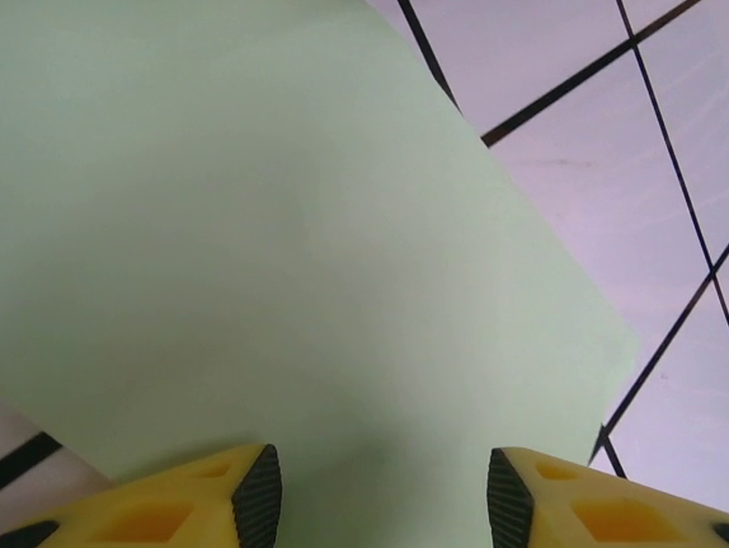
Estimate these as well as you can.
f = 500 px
1. Does the gap between the lens and the point at x=150, y=521 exceed 4 cm?
Yep
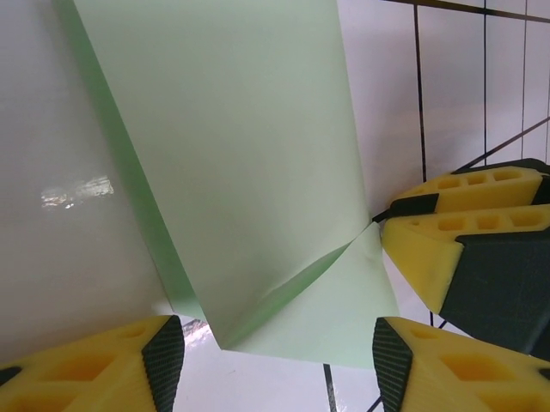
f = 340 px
2. Does the gap between the lens and the point at x=344, y=30 exceed 30 cm?
Nope
